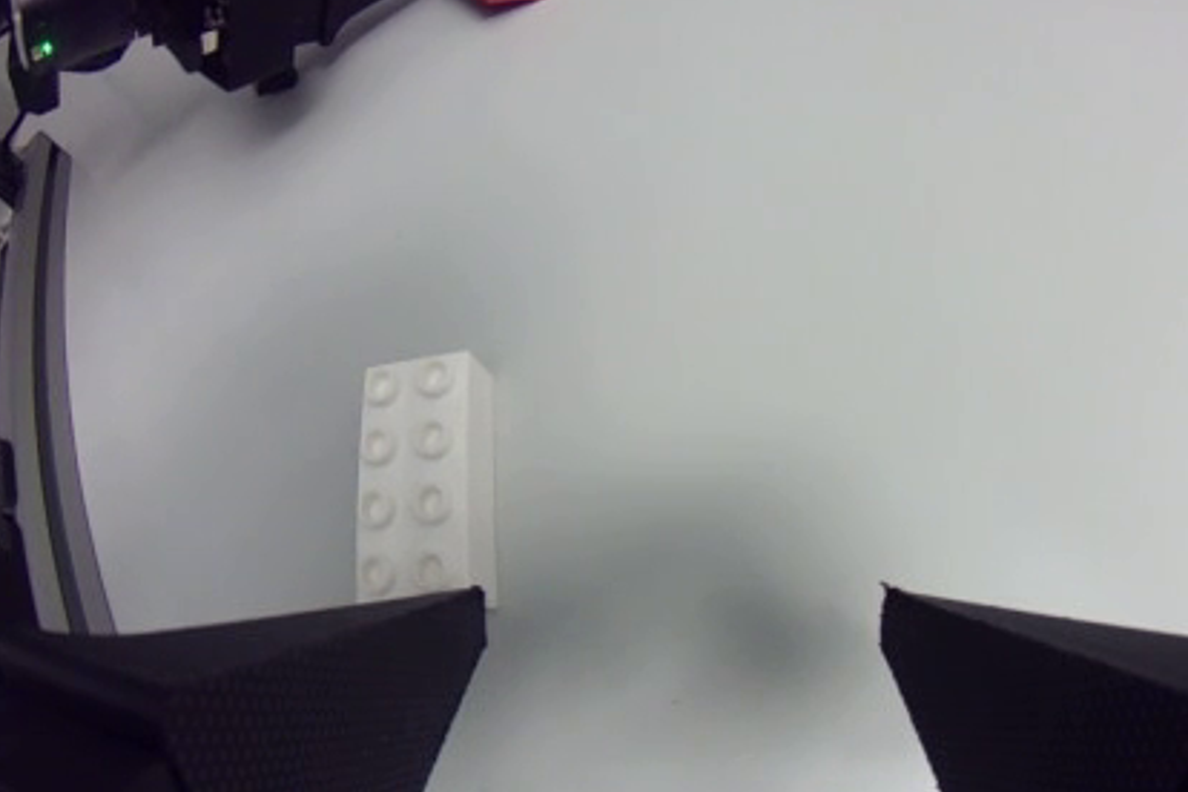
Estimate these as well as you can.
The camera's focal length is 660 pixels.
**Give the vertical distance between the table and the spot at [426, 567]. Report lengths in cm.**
about 2 centimeters

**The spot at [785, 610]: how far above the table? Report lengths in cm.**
about 0 centimeters

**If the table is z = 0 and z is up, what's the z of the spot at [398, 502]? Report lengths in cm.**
about 2 centimeters

